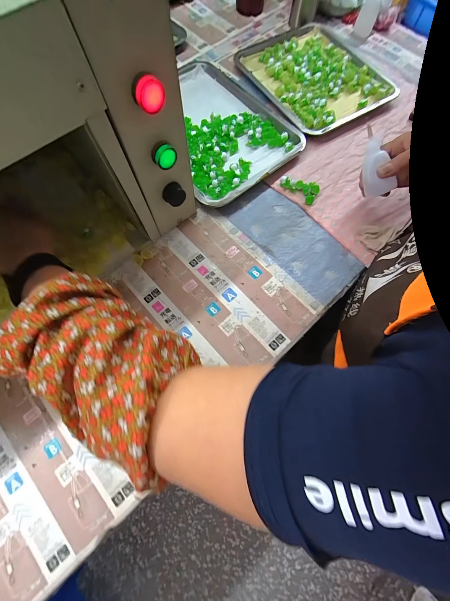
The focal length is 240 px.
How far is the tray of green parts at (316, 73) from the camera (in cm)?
51.6
